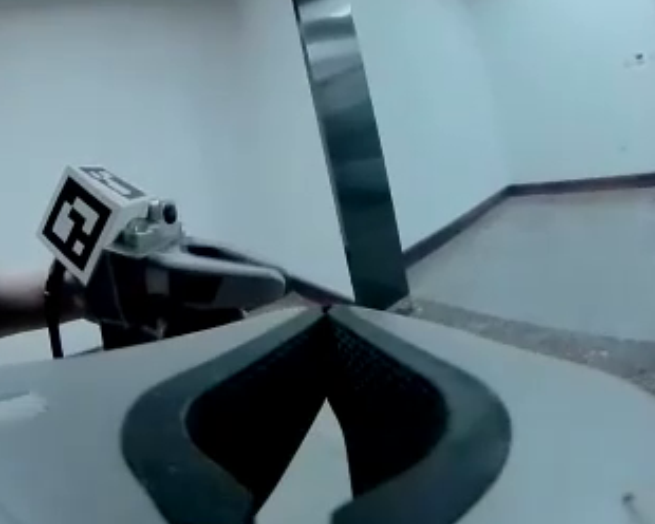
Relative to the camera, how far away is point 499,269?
2.281 m

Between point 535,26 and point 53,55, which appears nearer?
point 53,55

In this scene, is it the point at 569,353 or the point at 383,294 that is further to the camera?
the point at 383,294

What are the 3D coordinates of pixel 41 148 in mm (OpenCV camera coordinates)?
(-1790, -553, 1511)

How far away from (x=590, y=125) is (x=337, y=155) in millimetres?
3070

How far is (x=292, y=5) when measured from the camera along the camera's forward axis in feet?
5.029

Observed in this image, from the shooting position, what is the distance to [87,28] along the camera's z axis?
1484mm

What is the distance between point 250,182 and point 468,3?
145.15 inches

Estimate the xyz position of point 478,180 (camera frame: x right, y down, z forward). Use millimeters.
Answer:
(1850, -902, 3598)

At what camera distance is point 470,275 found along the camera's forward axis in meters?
2.335

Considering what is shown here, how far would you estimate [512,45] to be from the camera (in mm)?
2917

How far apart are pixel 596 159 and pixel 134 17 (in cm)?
469.5

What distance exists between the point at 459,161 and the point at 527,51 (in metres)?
1.619

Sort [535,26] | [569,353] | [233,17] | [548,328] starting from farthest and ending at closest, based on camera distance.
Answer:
[535,26] → [233,17] → [548,328] → [569,353]

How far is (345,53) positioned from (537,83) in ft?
8.834

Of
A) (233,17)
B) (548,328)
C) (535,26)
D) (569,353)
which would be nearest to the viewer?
(569,353)

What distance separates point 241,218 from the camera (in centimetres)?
239.5

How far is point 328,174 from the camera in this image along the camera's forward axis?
70.07 inches

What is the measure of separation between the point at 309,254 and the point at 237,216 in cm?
69.0

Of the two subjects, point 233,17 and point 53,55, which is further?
point 233,17

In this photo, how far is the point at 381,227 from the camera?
2150mm

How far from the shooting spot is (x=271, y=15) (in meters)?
1.537

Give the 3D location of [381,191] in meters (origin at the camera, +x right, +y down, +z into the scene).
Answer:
(0.369, -0.469, 2.131)
